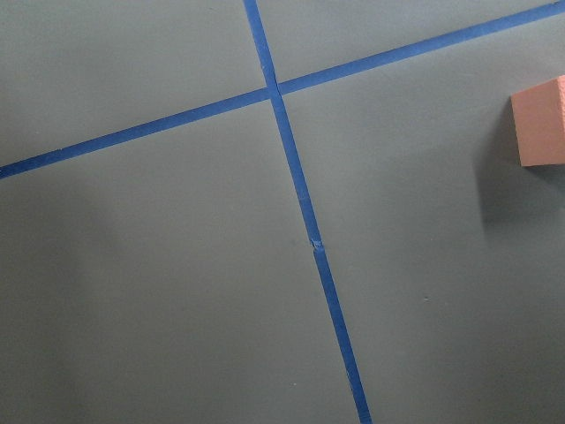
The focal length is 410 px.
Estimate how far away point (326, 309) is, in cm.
35.3
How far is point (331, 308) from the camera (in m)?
0.353
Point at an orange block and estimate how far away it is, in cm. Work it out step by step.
Location: (538, 106)
Opposite edges: (538, 86), (538, 164)
Span in pixels = 164 - 86 = 78 px
Actual span ≈ 5.8 cm
Depth = focal length * actual span / span in pixels = 410 * 5.8 / 78 = 30.5 cm
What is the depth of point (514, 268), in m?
0.343
